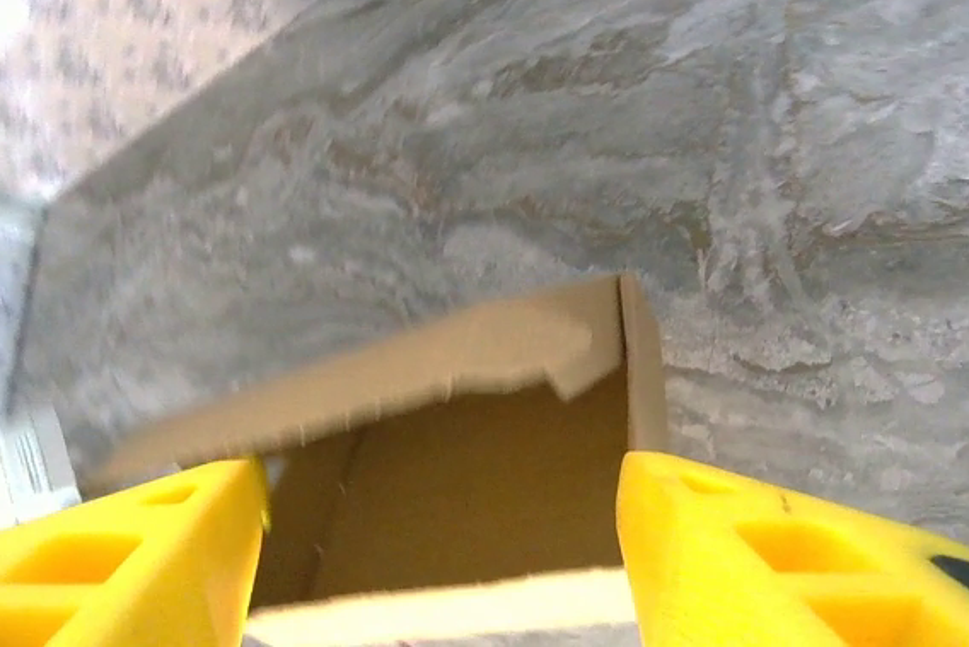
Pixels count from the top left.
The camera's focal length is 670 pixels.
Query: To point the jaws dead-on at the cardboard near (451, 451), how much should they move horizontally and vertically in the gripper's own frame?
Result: Shift 1.0 cm to the right and 18.8 cm down.
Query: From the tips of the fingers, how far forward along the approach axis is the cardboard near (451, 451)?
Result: 20.9 cm in the pointing direction.
